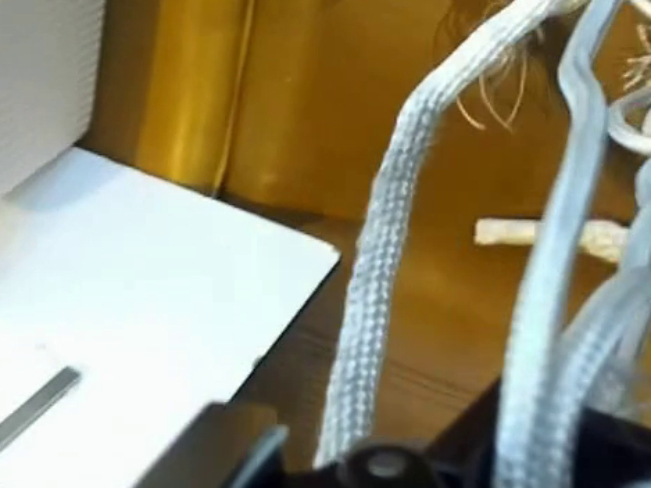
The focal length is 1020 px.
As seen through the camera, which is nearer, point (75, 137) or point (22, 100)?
point (22, 100)

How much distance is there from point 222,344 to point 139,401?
0.052 meters

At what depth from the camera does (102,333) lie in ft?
1.602

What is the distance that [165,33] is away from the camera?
21.73 inches

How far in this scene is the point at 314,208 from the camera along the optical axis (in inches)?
22.55

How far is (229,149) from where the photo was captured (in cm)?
57.3

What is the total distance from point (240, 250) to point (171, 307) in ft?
0.180

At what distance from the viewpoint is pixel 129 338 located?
48.6 centimetres

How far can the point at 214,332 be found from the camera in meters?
0.494

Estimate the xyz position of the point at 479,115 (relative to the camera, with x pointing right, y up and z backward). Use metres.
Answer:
(0.080, 0.066, -0.534)

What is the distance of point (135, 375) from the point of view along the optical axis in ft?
1.542

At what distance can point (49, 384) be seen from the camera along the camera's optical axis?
0.462 meters

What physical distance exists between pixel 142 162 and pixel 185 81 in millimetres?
56

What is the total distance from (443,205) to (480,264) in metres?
0.039

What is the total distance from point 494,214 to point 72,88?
23.3cm

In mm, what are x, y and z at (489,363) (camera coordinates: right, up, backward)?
(94, -69, -578)

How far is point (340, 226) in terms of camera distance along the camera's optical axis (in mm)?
571

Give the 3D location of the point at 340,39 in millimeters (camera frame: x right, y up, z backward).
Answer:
(8, 105, -535)

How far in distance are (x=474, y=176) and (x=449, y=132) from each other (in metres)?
0.027
